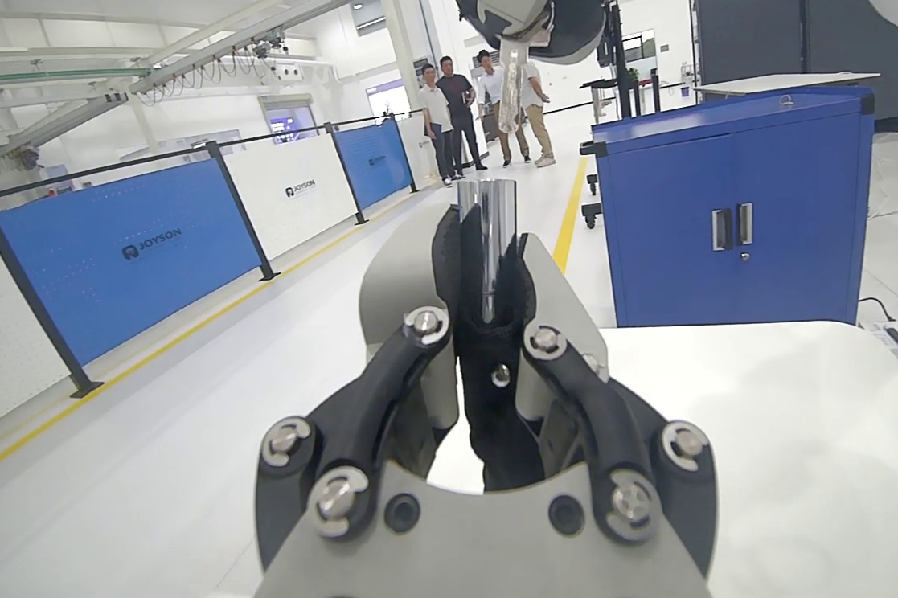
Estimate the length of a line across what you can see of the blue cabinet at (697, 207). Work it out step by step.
Actual span: about 62.9 cm
Opposite edges: (603, 209), (866, 204)
Span in the image = sqrt((866 - 603)^2 + (209 - 204)^2) = 263 px
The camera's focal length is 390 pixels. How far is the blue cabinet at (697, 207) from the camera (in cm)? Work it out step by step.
Depth = focal length * actual span / span in the image = 390 * 62.9 / 263 = 93.3 cm
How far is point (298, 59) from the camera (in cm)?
575.1
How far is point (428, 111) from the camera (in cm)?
525.1
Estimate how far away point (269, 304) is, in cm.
277.3
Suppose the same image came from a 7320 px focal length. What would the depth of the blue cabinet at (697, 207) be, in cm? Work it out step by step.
Depth = focal length * actual span / span in the image = 7320 * 62.9 / 263 = 1750.7 cm
